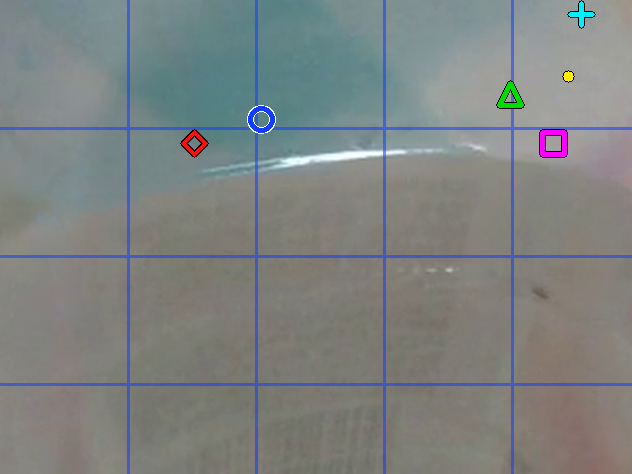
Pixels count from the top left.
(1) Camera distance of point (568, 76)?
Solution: 0.384 m.
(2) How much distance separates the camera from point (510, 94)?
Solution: 0.389 m.
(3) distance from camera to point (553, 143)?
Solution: 0.411 m.
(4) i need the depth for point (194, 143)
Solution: 0.396 m.
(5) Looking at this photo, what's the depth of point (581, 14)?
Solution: 0.362 m.
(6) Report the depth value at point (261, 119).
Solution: 0.390 m.
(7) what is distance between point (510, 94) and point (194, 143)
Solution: 0.142 m.
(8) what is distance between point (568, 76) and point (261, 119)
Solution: 0.136 m.
